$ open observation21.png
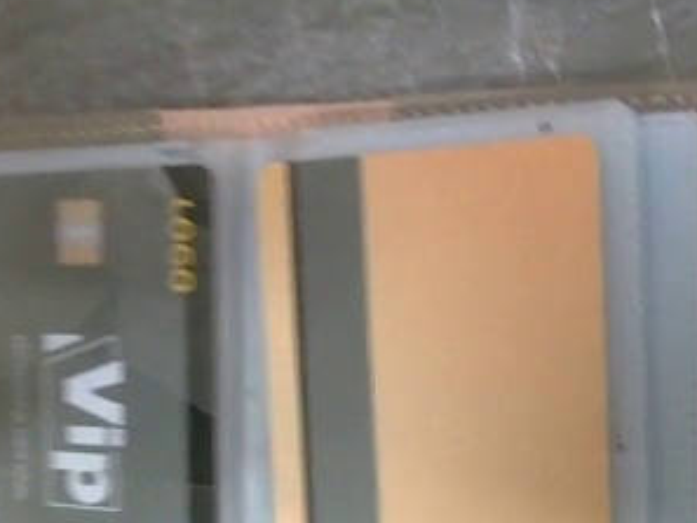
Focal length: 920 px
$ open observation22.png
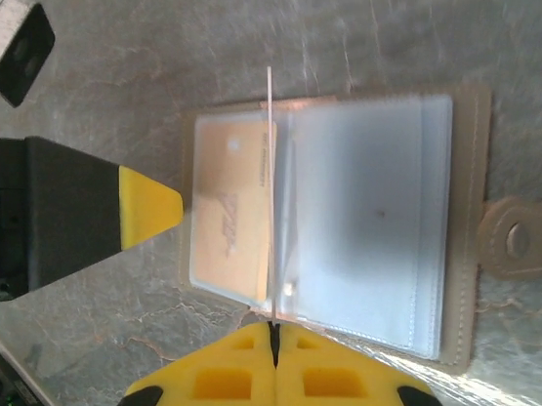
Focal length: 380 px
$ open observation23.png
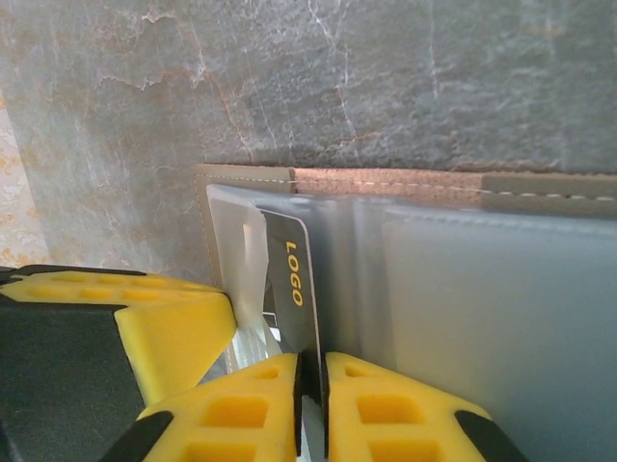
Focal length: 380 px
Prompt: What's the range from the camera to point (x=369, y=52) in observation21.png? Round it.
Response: 6 inches from the camera.

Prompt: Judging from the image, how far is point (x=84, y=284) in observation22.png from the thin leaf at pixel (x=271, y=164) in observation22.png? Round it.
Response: Just about 9 inches.

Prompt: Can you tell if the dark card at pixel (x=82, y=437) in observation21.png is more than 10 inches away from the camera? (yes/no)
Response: no

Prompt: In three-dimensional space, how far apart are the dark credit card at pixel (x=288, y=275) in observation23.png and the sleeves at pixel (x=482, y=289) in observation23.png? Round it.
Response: Approximately 2 inches.

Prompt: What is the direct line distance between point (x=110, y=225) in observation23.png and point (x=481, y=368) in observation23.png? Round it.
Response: Roughly 9 inches.

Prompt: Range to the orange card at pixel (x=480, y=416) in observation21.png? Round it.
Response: Roughly 5 inches.

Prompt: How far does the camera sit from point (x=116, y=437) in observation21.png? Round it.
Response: 6 inches or so.

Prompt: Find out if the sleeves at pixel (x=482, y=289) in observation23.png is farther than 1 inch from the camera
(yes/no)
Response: yes

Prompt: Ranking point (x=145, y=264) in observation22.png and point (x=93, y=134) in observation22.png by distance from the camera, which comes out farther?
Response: It would be point (x=93, y=134) in observation22.png.

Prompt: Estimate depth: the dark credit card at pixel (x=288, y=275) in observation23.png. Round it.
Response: Roughly 4 inches.

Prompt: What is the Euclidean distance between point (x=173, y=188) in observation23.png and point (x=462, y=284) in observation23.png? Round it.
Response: About 5 inches apart.

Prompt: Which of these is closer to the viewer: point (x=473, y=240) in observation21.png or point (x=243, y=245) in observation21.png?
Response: I'd say point (x=473, y=240) in observation21.png.

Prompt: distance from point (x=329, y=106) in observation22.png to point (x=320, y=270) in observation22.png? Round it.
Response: Around 3 inches, point to point.

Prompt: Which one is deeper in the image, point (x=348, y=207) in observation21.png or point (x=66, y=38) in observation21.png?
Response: Point (x=66, y=38) in observation21.png is farther.

